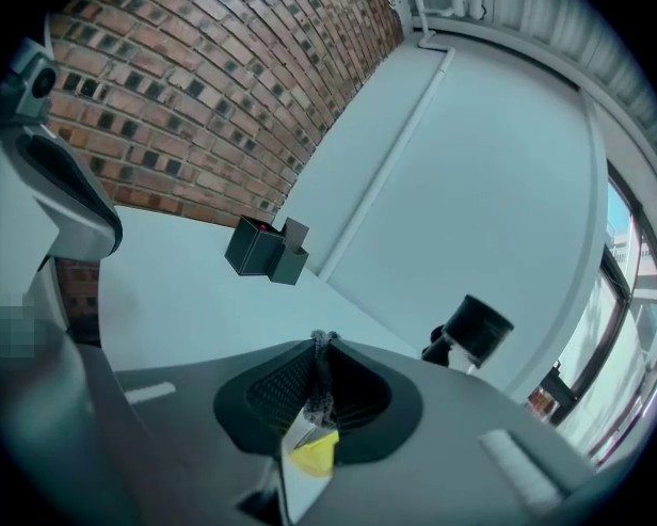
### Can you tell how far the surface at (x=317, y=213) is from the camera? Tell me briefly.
The surface at (x=317, y=213) sits 66.5 cm from the camera.

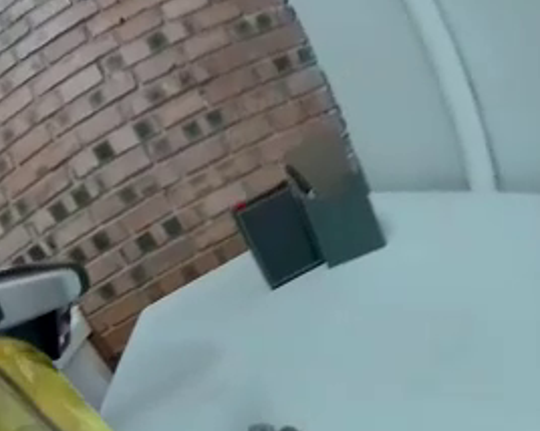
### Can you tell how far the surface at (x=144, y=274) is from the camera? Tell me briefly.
The surface at (x=144, y=274) sits 71.3 cm from the camera.

